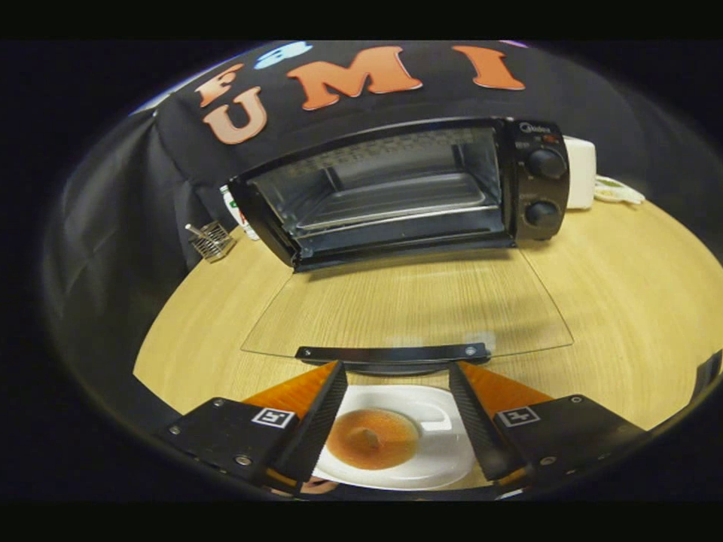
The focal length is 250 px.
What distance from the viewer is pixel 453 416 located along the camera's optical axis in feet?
0.440

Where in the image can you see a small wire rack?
[212,241]

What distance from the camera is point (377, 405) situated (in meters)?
0.164

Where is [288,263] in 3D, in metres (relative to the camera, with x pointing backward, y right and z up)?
(-0.337, -0.104, 0.013)

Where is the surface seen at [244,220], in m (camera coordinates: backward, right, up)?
(-0.605, -0.322, 0.155)

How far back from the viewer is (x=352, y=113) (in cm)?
58.2

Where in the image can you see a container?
(239, 214)

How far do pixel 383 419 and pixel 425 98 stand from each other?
0.776 m

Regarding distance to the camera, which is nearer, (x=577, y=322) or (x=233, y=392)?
(x=577, y=322)

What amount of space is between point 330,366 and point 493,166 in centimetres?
24.8

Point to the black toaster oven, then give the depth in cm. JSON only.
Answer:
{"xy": [393, 188], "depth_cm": 35.5}

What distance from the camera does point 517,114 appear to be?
45.6cm

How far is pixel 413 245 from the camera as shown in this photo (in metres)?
0.273

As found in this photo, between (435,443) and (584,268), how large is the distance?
24.4 cm

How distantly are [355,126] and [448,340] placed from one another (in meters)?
0.712

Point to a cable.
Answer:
[617, 192]

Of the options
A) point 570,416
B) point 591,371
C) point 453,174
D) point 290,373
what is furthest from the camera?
point 453,174

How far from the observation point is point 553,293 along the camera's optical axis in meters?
0.179

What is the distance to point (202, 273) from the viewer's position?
64.4 centimetres

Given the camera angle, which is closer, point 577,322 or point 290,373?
point 577,322

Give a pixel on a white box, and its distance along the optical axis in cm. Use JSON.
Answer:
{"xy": [580, 172], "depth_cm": 21.8}

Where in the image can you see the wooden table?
(649, 301)

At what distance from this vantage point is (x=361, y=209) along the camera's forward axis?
309 millimetres
